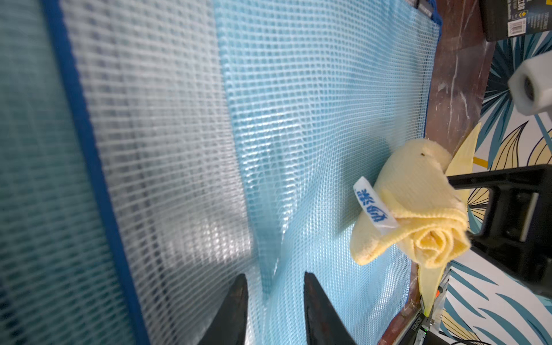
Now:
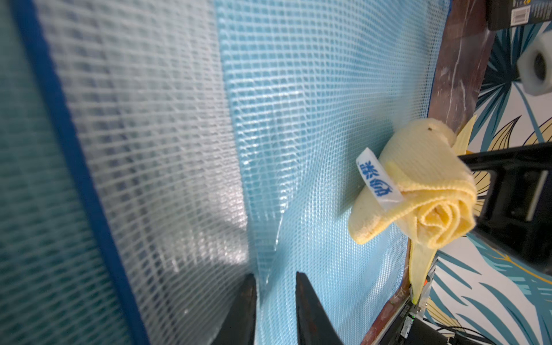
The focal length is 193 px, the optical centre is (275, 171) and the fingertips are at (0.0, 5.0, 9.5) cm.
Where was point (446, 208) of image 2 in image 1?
[439, 233]
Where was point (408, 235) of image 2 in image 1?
[407, 255]
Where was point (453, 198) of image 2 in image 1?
[444, 225]
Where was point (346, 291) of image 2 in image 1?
[350, 304]
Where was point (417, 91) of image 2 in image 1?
[412, 110]
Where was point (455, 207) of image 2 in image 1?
[447, 233]
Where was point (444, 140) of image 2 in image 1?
[437, 166]
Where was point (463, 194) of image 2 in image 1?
[453, 221]
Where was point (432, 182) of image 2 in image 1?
[423, 211]
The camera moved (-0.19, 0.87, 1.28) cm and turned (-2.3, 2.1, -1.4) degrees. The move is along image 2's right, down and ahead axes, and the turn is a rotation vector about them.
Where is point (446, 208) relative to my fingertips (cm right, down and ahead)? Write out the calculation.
In image 1: (439, 233)
Lens distortion: small
With the camera's turn undone = (439, 233) rotated by (2.3, -2.1, 1.4) degrees = (424, 227)
Shift in x = 424 - 446 = -22 px
Pixels from centre = 424 - 275 = 149 px
Depth = (focal length × move right - pixels from centre × move ahead) / shift = (193 × (-0.19) - 149 × 1.28) / (-22) = (-36.67 - 190.72) / (-22) = -227.39 / (-22) = 10.3 cm
Right of the camera = (x - centre x) × depth / focal length = (446 - 275) × 10.3 / 193 = 9.1 cm
Down from the camera = (y - centre y) × depth / focal length = (208 - 171) × 10.3 / 193 = 2.0 cm
Offset = (right, down, depth) - fingertips = (9.1, 2.0, 10.3) - (0.0, 5.0, 9.5) = (9.1, -3.0, 0.8) cm
If I closed now, would that point be between the fingertips? no
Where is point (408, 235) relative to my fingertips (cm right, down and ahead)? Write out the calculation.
In image 1: (407, 255)
Lens distortion: small
With the camera's turn undone = (407, 255) rotated by (2.3, -2.1, 1.4) degrees = (393, 247)
Shift in x = 393 - 408 = -15 px
Pixels from centre = 393 - 275 = 118 px
Depth = (focal length × move right - pixels from centre × move ahead) / shift = (193 × (-0.19) - 118 × 1.28) / (-15) = (-36.67 - 151.04) / (-15) = -187.71 / (-15) = 12.5 cm
Right of the camera ≈ 8.7 cm
Down from the camera ≈ 3.9 cm
Offset = (right, down, depth) - fingertips = (8.7, 3.9, 12.5) - (0.0, 5.0, 9.5) = (8.7, -1.1, 3.0) cm
If I closed now, would that point be between the fingertips? no
